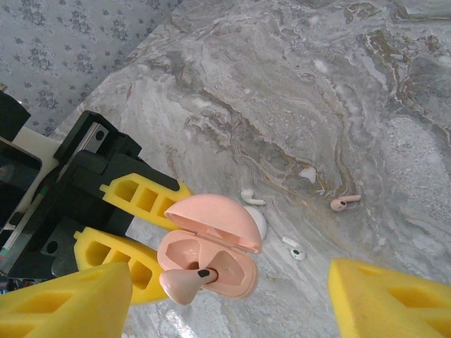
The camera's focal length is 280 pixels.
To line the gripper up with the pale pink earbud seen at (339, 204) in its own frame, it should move 117 millimetres right and 84 millimetres down.
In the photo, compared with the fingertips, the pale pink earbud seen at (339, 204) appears higher.
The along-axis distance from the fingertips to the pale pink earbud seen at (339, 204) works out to 174 millimetres.
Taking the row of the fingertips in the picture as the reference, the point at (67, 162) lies above it.
